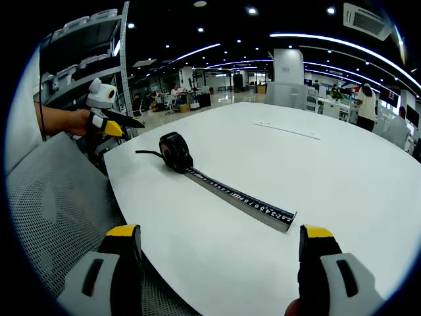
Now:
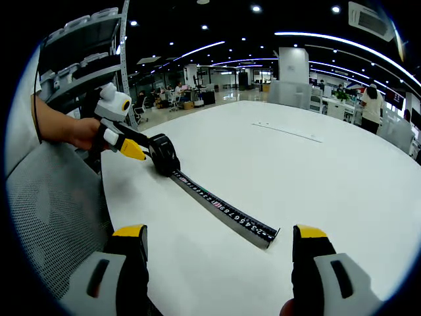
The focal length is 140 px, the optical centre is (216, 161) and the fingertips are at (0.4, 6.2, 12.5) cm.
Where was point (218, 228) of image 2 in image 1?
[238, 217]
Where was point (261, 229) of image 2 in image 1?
[280, 214]
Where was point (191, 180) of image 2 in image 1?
[206, 175]
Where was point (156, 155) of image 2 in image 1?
[169, 153]
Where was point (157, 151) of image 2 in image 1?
[171, 149]
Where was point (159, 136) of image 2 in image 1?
[172, 134]
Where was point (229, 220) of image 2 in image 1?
[250, 209]
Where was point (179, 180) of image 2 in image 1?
[194, 176]
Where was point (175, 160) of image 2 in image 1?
[188, 158]
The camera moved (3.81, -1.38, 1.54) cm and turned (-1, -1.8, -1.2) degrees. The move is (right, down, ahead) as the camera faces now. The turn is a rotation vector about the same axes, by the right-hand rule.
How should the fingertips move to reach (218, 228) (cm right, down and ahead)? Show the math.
In image 1: (238, 217)
Lens distortion: too large to triangulate
Depth ~ 19.0 cm
Right of the camera ~ 0.4 cm
Down from the camera ~ 9.8 cm
Offset = (right, down, depth) - fingertips = (0.4, 9.8, 19.0) - (0.4, 6.2, 12.5) = (0.0, 3.6, 6.5) cm
Between the fingers? no
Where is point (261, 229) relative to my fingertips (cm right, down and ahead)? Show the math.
In image 1: (280, 214)
Lens distortion: too large to triangulate
Depth ~ 16.3 cm
Right of the camera ~ 6.0 cm
Down from the camera ~ 9.1 cm
Offset = (right, down, depth) - fingertips = (6.0, 9.1, 16.3) - (0.4, 6.2, 12.5) = (5.6, 2.9, 3.8) cm
Between the fingers? no
